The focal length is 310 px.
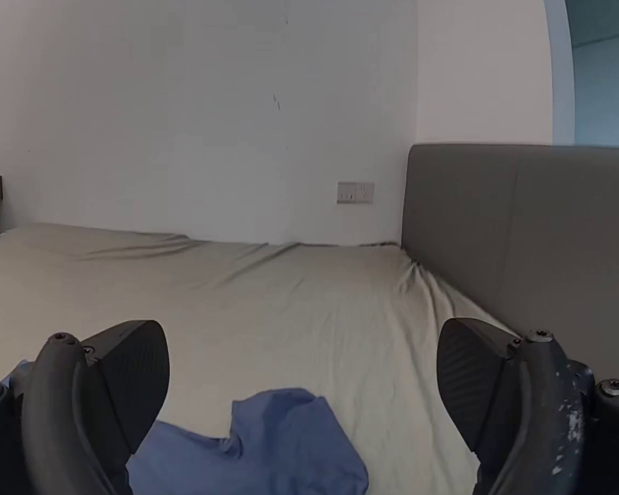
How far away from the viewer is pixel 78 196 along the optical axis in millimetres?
1272

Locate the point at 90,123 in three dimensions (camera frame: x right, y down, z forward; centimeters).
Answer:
(-107.9, -54.7, 116.9)

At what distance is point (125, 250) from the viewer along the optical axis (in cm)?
113.6

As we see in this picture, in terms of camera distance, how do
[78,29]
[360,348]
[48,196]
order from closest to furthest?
[360,348], [78,29], [48,196]

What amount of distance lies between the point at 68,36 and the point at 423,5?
1.858 m

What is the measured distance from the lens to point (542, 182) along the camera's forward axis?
59.4 centimetres

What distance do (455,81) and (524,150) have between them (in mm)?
532

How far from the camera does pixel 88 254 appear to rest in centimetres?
104.5

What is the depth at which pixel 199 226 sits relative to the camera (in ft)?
4.578

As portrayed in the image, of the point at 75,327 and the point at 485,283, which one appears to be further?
the point at 485,283

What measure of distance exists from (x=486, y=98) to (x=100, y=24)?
5.816 feet

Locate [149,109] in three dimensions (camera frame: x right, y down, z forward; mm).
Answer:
(-749, -606, 1193)

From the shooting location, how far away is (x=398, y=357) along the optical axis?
0.680 m

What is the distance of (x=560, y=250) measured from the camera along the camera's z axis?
55.2 cm

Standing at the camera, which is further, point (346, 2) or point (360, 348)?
point (346, 2)

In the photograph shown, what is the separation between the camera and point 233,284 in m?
1.002

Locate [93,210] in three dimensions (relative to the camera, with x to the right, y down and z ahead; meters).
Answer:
(-1.087, -0.134, 1.304)

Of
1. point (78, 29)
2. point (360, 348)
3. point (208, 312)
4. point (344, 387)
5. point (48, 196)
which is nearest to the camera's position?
point (344, 387)

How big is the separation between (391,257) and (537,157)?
807 mm

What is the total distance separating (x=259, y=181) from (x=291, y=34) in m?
0.706

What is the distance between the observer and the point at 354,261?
4.222 feet

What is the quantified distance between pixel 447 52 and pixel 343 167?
703 millimetres

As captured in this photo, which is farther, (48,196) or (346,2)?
(48,196)
